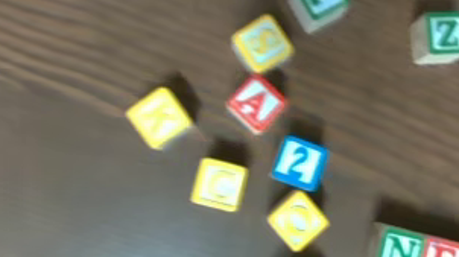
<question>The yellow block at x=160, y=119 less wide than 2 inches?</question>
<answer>yes</answer>
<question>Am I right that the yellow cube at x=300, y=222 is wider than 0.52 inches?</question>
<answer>yes</answer>
